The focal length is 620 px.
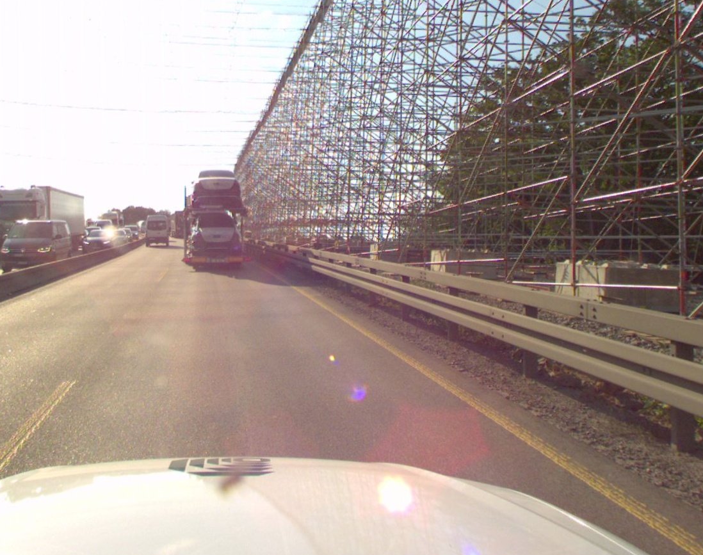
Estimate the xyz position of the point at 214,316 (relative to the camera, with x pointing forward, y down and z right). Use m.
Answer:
(10.62, 0.67, -2.43)

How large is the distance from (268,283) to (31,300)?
6395mm

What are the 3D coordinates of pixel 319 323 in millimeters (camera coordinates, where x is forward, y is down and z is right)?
(9988, 709, -580)

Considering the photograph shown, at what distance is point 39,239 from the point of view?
21227 millimetres

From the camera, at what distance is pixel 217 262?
22.2 meters

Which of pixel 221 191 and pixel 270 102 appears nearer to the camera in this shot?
pixel 221 191

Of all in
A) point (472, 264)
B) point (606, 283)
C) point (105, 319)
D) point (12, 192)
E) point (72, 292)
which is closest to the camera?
point (105, 319)

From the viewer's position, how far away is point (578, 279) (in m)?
14.2

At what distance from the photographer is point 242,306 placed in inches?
469

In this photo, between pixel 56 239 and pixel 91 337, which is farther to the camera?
pixel 56 239

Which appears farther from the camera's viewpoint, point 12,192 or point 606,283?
point 12,192

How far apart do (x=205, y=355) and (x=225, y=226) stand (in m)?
15.5

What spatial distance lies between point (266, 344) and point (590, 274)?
26.5ft

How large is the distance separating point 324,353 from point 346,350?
0.31m

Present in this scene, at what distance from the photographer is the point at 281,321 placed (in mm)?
10153

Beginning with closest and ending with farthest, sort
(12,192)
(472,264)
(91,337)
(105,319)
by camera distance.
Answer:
(91,337), (105,319), (472,264), (12,192)

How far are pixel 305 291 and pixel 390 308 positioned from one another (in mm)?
3265

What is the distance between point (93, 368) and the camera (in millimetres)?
6593

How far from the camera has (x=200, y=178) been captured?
22.0 meters

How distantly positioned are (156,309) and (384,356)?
5.40m

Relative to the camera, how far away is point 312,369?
22.3ft

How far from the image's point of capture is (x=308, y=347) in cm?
807

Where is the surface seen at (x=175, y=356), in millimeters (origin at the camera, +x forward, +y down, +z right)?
(7258, 948, -2133)
